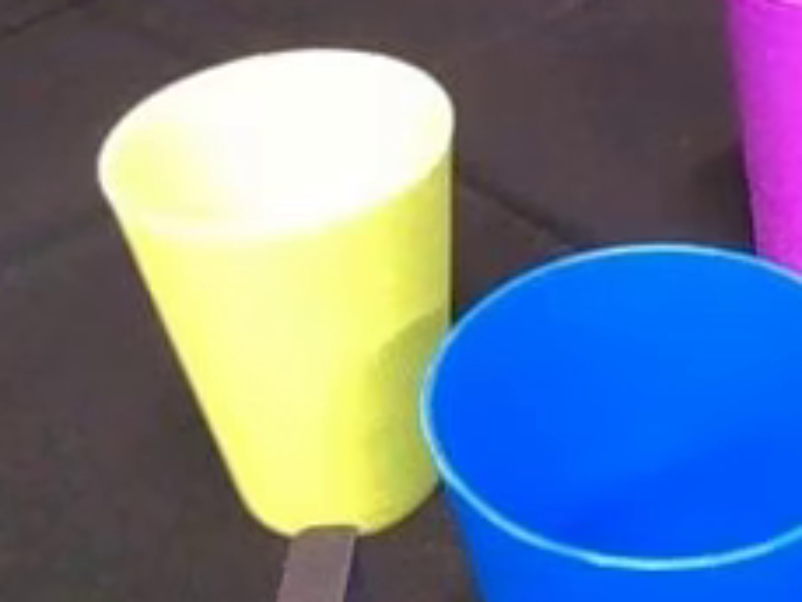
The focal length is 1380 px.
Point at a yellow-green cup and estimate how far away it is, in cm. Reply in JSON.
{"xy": [288, 281], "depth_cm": 22.7}
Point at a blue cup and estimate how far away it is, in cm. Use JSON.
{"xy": [667, 516], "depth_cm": 22.8}
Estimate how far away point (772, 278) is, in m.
0.200
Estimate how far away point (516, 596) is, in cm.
17.8
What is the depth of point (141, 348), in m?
0.329
